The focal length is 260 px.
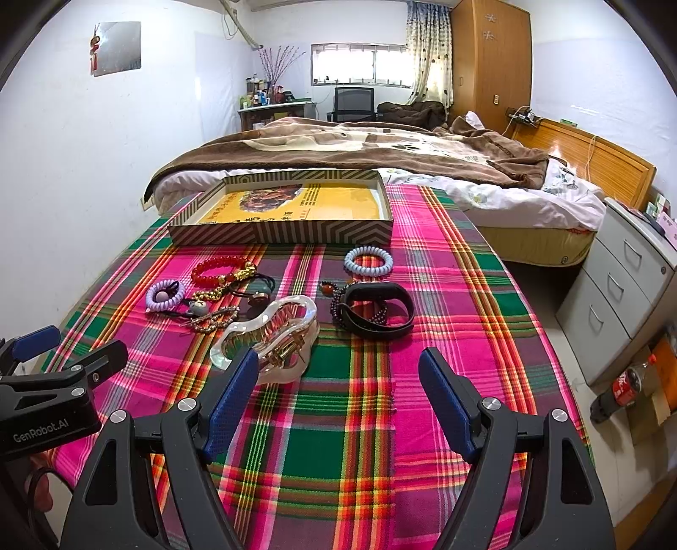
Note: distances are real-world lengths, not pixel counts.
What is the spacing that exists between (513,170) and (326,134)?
91.6 cm

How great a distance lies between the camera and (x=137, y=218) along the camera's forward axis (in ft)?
4.102

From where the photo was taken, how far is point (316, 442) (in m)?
0.148

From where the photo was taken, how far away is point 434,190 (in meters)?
0.500

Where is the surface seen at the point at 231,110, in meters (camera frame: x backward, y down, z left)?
(-2.021, -1.734, 1.051)

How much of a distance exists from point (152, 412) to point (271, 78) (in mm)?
3244

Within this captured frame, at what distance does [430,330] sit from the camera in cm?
22.0

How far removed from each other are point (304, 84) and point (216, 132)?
3.895 ft

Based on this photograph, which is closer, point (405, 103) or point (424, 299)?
point (424, 299)

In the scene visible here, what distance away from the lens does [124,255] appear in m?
0.332

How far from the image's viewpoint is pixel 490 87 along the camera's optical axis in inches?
55.00

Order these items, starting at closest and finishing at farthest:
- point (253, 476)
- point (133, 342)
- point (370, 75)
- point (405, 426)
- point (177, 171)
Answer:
1. point (253, 476)
2. point (405, 426)
3. point (133, 342)
4. point (177, 171)
5. point (370, 75)

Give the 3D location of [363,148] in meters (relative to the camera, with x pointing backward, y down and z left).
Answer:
(-1.015, -0.584, -0.117)

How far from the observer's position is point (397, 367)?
0.193m

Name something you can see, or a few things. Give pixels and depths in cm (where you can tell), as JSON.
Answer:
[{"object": "lilac coil tie", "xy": [165, 295]}, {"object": "pale blue coil tie", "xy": [368, 261]}, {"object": "black band", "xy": [378, 315]}, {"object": "cola bottle", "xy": [622, 387]}, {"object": "striped shallow box", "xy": [279, 233], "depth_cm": 32.3}, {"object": "red bead bracelet", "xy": [218, 270]}]

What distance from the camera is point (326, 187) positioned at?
0.491 meters

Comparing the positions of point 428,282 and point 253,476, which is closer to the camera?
point 253,476

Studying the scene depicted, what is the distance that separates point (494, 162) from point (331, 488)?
55.05 inches
